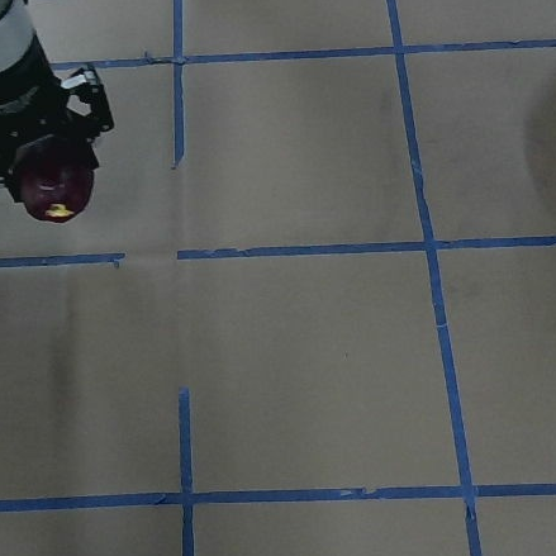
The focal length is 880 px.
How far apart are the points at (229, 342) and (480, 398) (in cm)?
23.4
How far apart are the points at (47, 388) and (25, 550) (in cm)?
14.7
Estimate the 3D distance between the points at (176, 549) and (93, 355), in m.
0.194
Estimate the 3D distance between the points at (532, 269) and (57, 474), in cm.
49.5
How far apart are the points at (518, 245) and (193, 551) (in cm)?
43.2
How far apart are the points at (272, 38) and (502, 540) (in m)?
0.567
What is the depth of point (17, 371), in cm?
84.1
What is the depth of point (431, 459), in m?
0.791
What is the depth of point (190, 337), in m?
0.846
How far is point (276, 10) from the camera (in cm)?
99.9
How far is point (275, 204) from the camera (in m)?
0.900
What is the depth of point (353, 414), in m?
0.806
